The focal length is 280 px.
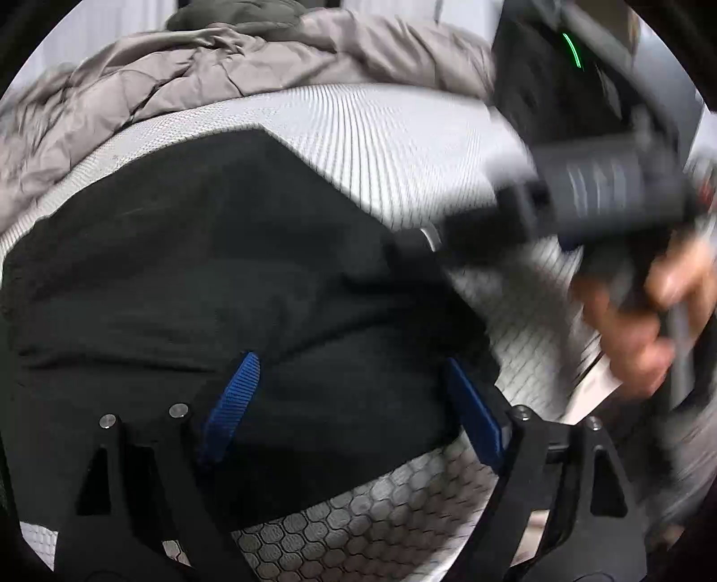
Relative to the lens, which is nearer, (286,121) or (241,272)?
(241,272)

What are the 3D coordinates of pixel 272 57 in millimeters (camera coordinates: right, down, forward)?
(-176, -507, 444)

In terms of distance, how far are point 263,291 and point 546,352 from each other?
0.204m

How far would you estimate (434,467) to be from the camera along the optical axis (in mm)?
117

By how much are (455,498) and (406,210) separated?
0.234 metres

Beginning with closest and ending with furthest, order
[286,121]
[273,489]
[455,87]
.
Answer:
1. [273,489]
2. [286,121]
3. [455,87]

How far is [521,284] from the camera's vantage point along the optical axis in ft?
0.649

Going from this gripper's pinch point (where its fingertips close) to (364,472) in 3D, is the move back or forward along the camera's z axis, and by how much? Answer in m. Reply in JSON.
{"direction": "back", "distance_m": 0.026}

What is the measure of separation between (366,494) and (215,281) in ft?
0.472

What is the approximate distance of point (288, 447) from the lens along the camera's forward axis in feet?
0.341

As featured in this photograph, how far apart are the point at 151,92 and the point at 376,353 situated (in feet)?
2.183

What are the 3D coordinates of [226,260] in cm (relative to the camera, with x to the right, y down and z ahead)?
(-7.8, -1.4, 16.0)

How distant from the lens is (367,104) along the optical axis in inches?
17.72

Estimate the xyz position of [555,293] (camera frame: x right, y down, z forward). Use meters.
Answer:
(0.183, 0.009, 0.198)

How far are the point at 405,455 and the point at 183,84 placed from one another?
699 mm

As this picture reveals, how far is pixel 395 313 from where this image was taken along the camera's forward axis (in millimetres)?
153

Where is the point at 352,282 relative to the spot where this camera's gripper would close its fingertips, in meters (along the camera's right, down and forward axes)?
(0.001, -0.035, 0.026)

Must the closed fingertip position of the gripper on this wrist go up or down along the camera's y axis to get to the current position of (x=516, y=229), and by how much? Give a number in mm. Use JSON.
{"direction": "up", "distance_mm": 56}

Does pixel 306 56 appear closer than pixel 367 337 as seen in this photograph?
No

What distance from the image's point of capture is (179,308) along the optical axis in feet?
0.447

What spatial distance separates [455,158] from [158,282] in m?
0.381

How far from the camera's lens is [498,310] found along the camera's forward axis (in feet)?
0.596

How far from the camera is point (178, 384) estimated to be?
113mm

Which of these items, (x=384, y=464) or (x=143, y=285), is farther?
(x=143, y=285)

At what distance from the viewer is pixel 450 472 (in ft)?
0.379

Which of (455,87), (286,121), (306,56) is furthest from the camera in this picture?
(455,87)

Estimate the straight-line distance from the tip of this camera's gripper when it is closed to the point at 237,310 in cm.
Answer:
6.5
